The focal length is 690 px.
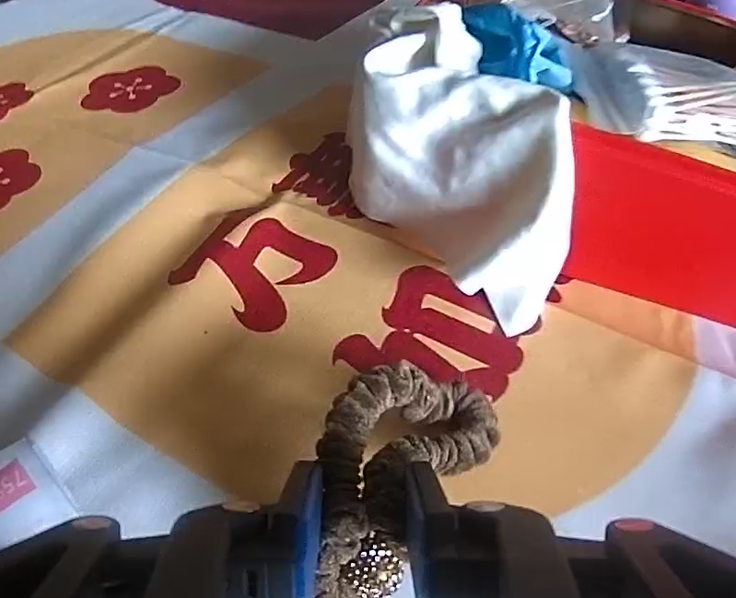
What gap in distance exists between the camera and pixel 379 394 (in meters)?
0.143

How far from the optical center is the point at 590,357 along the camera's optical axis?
215 mm

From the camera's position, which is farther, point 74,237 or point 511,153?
point 74,237

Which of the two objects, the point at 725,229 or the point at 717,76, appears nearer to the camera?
the point at 725,229

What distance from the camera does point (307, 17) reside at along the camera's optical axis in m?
0.415

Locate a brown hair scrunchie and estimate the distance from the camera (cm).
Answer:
[406, 416], 14.3 cm

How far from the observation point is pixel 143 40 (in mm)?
388

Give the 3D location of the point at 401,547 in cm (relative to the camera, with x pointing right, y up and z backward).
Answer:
(0.7, -4.9, -12.8)

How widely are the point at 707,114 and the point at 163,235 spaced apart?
0.211 meters

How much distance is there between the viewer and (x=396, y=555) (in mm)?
130

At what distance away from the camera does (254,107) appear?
328mm

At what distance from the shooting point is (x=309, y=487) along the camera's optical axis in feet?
0.384

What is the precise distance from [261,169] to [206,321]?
0.291ft

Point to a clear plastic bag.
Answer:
[683,94]

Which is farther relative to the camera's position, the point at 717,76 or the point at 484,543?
the point at 717,76

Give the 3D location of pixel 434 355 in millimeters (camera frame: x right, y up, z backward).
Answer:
(21, -18, -218)

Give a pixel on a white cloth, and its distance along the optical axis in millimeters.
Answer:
[461,169], 225 millimeters

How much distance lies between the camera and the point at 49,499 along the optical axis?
0.539 feet

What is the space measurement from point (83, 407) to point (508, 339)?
137 millimetres

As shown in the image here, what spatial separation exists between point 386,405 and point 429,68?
5.09 inches

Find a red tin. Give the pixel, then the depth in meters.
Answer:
[683, 251], 0.221 meters
